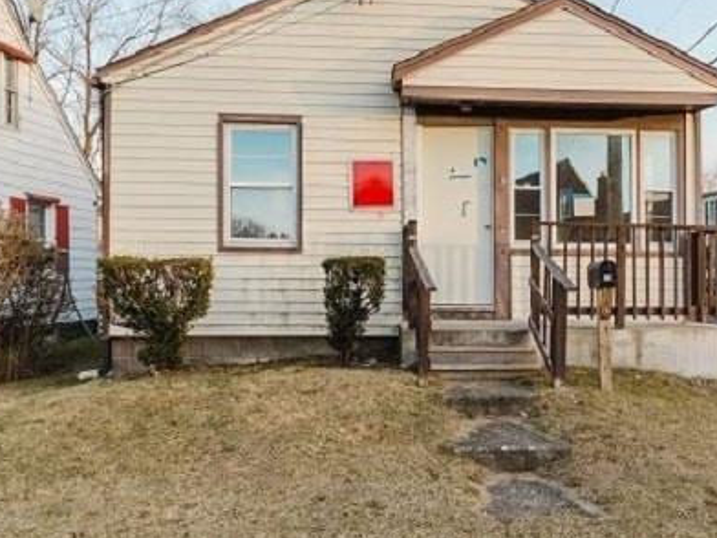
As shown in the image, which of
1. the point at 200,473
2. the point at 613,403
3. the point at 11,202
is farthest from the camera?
the point at 11,202

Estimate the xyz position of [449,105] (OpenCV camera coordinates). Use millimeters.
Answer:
(1020, -1850, 8022)

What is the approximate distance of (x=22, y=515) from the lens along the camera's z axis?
13.5 ft

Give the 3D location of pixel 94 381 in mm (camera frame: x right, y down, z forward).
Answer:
(-2778, 1176, 7572)

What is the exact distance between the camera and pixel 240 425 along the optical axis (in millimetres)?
5546

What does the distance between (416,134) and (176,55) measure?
2.85 m

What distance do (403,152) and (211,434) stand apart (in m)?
4.11

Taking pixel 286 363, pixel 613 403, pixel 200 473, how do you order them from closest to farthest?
pixel 200 473 → pixel 613 403 → pixel 286 363

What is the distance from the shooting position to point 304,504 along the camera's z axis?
423 centimetres

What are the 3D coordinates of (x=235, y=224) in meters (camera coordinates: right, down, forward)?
(-1.41, -0.51, 8.14)

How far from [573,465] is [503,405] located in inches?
44.2

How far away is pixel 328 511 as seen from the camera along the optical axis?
13.5 ft

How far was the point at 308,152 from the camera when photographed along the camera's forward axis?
26.7ft

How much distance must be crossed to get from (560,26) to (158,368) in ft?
18.8

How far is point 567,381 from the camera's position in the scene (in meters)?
6.65

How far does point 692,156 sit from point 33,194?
11.5 meters

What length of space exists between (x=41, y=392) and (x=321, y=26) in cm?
500

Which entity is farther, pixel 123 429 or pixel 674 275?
pixel 674 275

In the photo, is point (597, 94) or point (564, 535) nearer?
point (564, 535)

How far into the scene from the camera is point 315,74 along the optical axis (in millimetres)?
8162

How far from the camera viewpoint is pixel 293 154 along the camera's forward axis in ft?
26.8

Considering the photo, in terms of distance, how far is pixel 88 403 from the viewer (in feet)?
20.0
